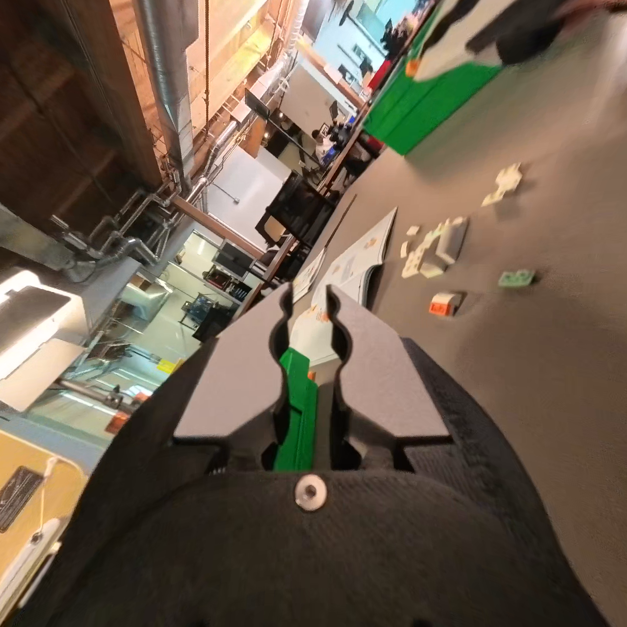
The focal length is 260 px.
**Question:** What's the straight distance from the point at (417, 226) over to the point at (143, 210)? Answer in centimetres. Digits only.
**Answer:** 581.9

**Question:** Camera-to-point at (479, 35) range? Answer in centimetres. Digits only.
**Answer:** 18.3

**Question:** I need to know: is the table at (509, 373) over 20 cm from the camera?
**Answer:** nope

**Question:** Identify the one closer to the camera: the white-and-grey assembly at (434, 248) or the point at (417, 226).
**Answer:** white-and-grey assembly at (434, 248)

